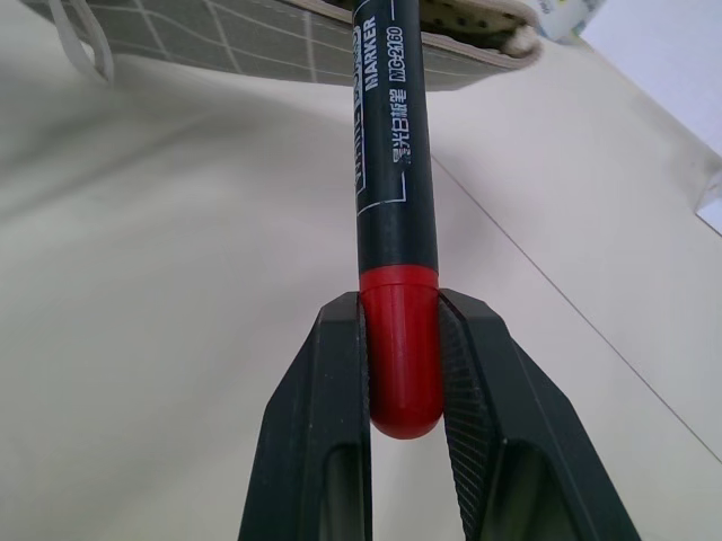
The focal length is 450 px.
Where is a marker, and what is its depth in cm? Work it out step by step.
Location: (395, 192)
Edge pixels: (357, 220), (433, 217)
Apparent size = √((433 - 357)² + (220 - 217)²) = 76 px
Real size ≈ 1.6 cm
Depth = focal length · real size / apparent size = 450 · 1.6 / 76 = 9.5 cm
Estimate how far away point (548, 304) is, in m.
0.28
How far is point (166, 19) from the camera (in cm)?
17.0
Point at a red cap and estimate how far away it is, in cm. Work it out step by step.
Location: (399, 293)
Edge pixels: (397, 266), (409, 438)
Apparent size = √((409 - 397)² + (438 - 266)²) = 172 px
Real size ≈ 3.3 cm
Depth = focal length · real size / apparent size = 450 · 3.3 / 172 = 8.6 cm
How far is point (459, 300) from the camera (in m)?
0.09
